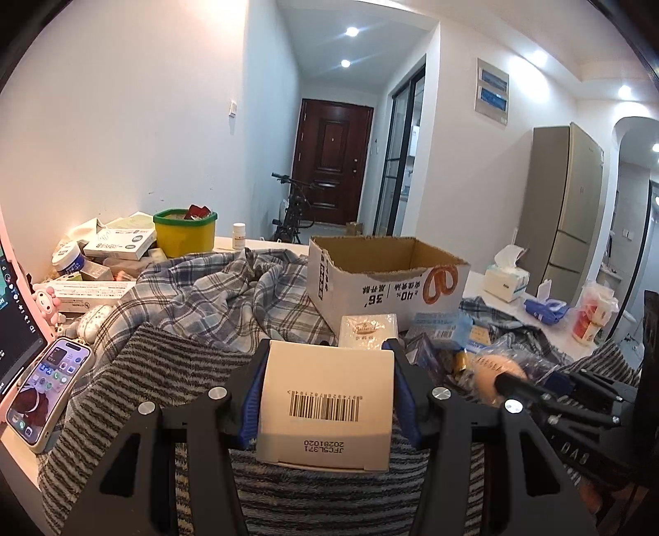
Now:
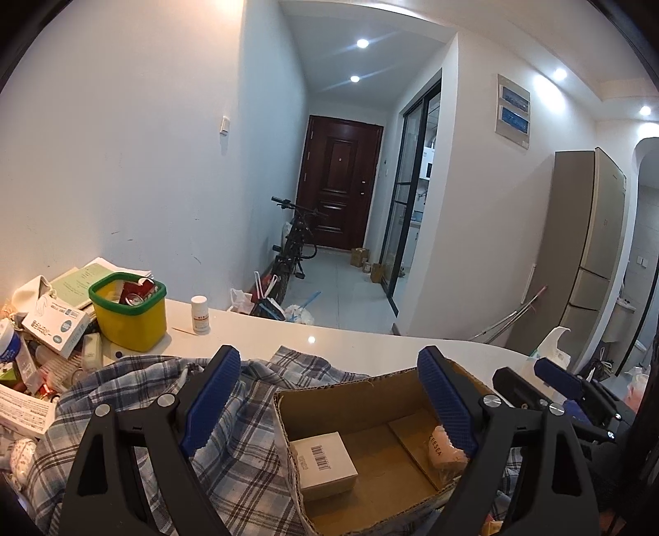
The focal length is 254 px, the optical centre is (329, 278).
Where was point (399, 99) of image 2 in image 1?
[388, 82]
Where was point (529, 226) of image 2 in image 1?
[509, 194]
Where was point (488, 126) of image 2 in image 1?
[467, 105]
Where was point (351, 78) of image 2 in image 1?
[342, 64]
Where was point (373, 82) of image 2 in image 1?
[363, 67]
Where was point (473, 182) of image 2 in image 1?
[455, 154]
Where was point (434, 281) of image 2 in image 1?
hidden
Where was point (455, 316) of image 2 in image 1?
hidden
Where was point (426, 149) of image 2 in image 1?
[415, 127]
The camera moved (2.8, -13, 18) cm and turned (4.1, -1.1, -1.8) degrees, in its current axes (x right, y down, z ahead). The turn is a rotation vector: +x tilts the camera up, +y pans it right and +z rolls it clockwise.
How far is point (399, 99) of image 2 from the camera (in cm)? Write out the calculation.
Same point in image 1: (388, 82)
Lens distortion: too large to triangulate
Depth by eye ≈ 260.5 cm
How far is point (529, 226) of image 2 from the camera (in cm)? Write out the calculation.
Same point in image 1: (509, 194)
Lens distortion: too large to triangulate
Depth by eye ≈ 137.7 cm
